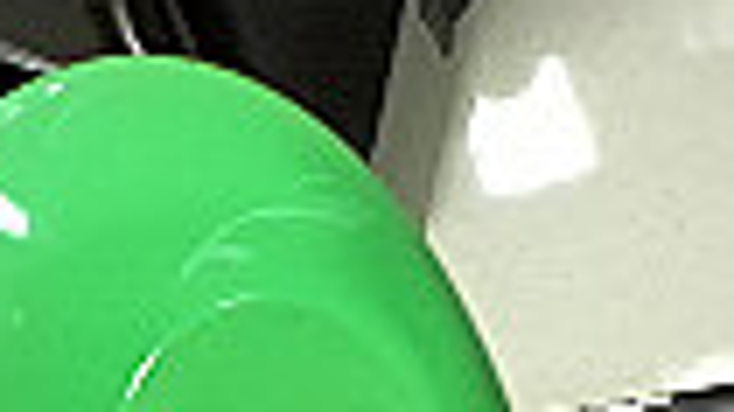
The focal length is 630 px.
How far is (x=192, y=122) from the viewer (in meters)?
0.17

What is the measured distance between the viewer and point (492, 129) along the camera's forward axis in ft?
2.54

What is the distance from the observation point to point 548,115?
751mm

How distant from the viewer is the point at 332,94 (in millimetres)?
466

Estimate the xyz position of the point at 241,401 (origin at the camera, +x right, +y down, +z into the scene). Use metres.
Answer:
(-0.037, 0.058, 0.183)

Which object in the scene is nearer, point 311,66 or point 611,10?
point 311,66

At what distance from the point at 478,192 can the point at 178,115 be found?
2.149 feet

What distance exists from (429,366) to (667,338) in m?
0.74

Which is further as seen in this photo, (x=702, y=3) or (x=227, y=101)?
(x=702, y=3)

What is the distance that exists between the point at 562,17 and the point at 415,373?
0.66 metres

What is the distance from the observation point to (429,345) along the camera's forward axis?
0.14 m

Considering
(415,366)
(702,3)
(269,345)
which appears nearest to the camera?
(415,366)

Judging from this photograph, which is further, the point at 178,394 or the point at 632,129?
the point at 632,129

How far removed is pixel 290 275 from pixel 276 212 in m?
0.02

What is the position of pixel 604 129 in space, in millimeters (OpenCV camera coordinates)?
(277, -89, 738)

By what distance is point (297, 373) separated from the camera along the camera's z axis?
0.18 metres

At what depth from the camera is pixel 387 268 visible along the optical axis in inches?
5.86

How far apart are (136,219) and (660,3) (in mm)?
674

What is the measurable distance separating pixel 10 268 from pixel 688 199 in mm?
730

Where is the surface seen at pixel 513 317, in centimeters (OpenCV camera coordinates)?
(19.4, 14.8, 82.5)

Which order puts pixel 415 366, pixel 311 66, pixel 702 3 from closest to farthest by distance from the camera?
pixel 415 366 < pixel 311 66 < pixel 702 3

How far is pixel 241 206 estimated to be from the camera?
17.8cm

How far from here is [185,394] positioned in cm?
18.9
